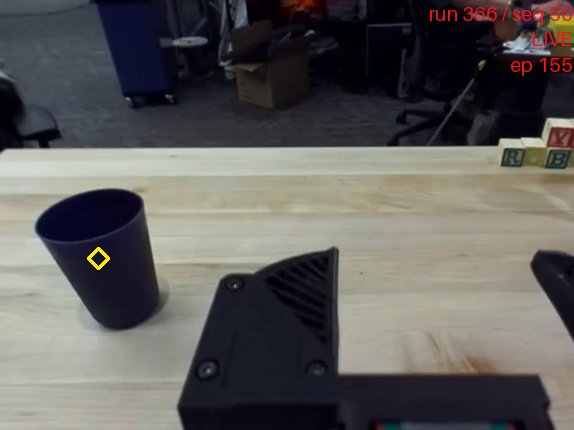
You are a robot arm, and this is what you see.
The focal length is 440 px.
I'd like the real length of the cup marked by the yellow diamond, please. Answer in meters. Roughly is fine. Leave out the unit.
0.12
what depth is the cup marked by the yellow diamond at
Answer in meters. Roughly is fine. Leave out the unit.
0.32
